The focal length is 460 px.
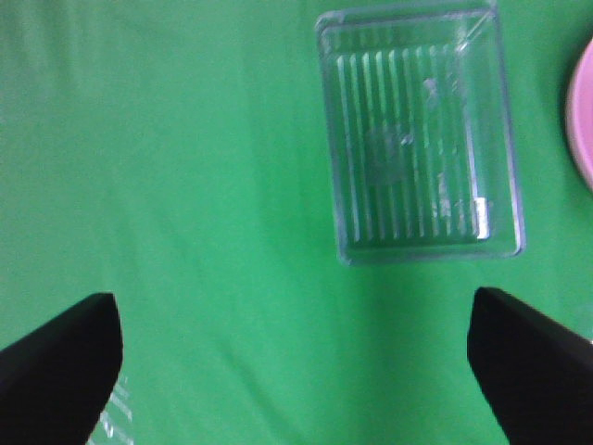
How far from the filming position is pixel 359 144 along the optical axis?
38.9 cm

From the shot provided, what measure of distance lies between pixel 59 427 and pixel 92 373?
14mm

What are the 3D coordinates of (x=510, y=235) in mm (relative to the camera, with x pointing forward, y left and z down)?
(381, -179, 28)

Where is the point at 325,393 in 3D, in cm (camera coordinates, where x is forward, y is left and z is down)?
(38.9, -2.6, 16.2)

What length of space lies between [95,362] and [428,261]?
1.054ft

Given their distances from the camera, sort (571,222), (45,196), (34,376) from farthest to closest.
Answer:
(45,196) > (571,222) > (34,376)

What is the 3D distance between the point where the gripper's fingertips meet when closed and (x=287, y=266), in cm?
27.2

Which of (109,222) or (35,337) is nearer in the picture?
(35,337)

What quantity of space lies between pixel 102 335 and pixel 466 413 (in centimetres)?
36.1

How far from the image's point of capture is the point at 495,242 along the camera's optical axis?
1.253 feet

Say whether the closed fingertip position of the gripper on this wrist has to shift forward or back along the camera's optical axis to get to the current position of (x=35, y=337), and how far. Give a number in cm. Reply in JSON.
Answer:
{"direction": "back", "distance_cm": 3.0}

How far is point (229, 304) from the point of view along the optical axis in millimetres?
395

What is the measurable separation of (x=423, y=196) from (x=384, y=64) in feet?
0.380

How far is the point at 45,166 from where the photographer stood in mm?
407

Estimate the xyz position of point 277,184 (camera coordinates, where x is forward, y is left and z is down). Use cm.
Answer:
(39.3, 1.5, -1.5)

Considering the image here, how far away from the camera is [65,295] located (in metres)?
0.405

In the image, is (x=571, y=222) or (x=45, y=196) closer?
(x=571, y=222)

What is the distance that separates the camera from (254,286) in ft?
1.292

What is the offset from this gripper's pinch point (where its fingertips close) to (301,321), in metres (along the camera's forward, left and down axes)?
(0.270, -0.006, 0.070)

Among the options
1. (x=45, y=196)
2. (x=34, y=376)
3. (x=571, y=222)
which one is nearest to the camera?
(x=34, y=376)

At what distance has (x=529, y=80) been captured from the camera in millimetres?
381

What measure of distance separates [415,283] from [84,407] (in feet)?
1.053

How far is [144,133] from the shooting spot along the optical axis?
0.402m

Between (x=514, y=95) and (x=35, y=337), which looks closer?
(x=35, y=337)

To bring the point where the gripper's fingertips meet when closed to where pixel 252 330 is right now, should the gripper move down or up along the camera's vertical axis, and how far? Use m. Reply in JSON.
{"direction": "down", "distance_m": 0.078}

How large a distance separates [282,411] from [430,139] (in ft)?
0.858

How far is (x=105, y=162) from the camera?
1.324 feet
